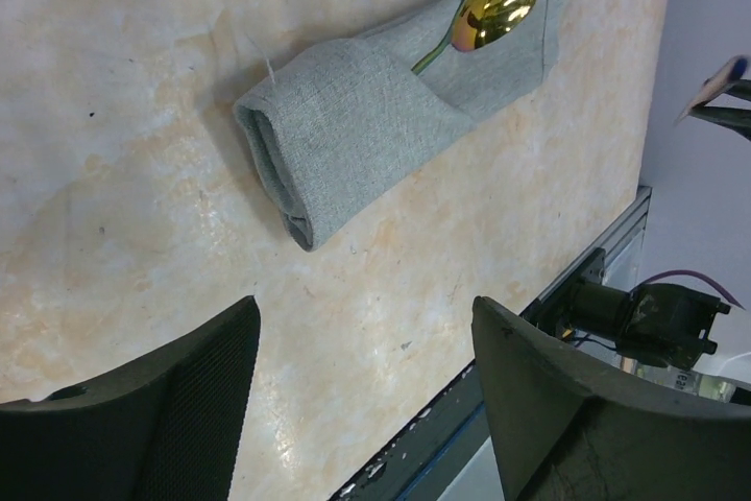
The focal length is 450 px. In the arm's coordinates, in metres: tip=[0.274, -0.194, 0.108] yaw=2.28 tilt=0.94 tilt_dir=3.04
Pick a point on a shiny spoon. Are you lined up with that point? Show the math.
Shiny spoon: pixel (486, 20)
Where the gripper would land if lowered vertically: (225, 251)
Offset right in the image ≈ 0.172 m
Offset up in the image ≈ 0.121 m
Image right, in the arm's axes = (cos(yaw), sin(yaw)) = (cos(2.28), sin(2.28)) = (-0.651, 0.759)
Image up, in the arm's axes = (-sin(yaw), cos(yaw)) = (-0.759, -0.651)
Move = offset right · image right + offset up · image up = 0.172 · (-0.651, 0.759) + 0.121 · (-0.759, -0.651) = (-0.204, 0.052) m
Target = tip + move = (0.274, -0.194) + (-0.204, 0.052) = (0.070, -0.142) m
Length of the move = √((-0.204)² + 0.052²) = 0.211 m
Lined up (within 0.02 m)? 0.211 ≥ 0.02, so no
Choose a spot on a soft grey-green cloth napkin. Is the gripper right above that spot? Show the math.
Soft grey-green cloth napkin: pixel (350, 120)
Where the gripper would land if lowered vertically: (225, 251)
Offset right in the image ≈ 0.051 m
Offset up in the image ≈ 0.060 m
Image right, in the arm's axes = (cos(yaw), sin(yaw)) = (cos(2.28), sin(2.28)) = (-0.651, 0.759)
Image up, in the arm's axes = (-sin(yaw), cos(yaw)) = (-0.759, -0.651)
Move = offset right · image right + offset up · image up = 0.051 · (-0.651, 0.759) + 0.060 · (-0.759, -0.651) = (-0.079, 0.000) m
Target = tip + move = (0.274, -0.194) + (-0.079, 0.000) = (0.195, -0.194) m
Length of the move = √((-0.079)² + 0.000²) = 0.079 m
Lined up (within 0.02 m)? 0.079 ≥ 0.02, so no
